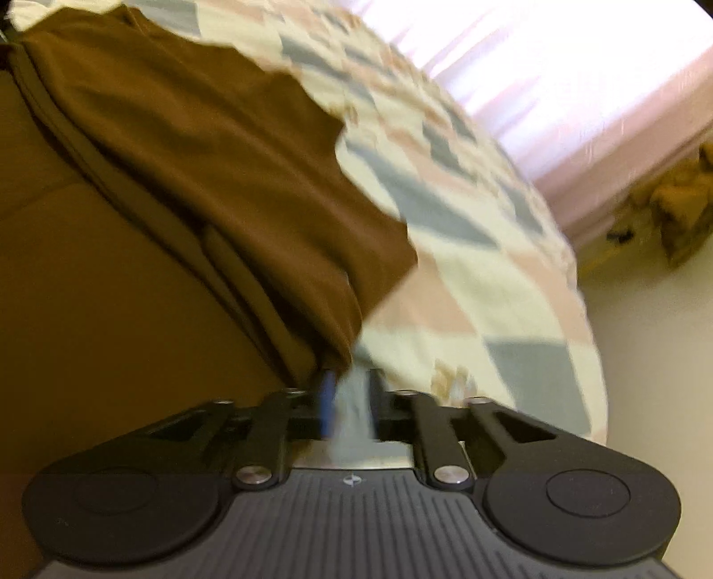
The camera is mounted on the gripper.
Give me the depth of the brown garment at (201,147). In metres, please. Looks like 0.151m.
The quilt at (468,267) and pixel (437,196): distance in metres? About 0.107m.
whether the quilt at (468,267) is farther from the viewer than the curtain at (579,89) No.
Camera-to-pixel (616,346) range in metres? Its depth is about 1.217m.
If I drew a straight line from the curtain at (579,89) to the brown garment at (201,147), how long would it be in metres? Approximately 1.640m.
Check which of pixel (143,56) and pixel (577,403) is farther from the camera. Pixel (577,403).
What is the distance between pixel (427,405) and pixel (143,56), measured point to point in metres? I get 0.277m.
